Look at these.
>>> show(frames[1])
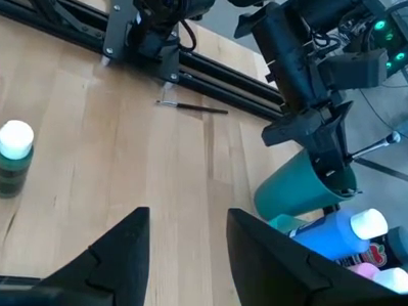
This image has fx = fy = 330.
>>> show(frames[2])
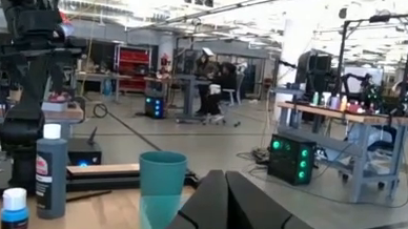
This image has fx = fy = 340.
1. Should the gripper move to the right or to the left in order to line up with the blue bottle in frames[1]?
right
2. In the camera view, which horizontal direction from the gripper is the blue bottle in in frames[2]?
left
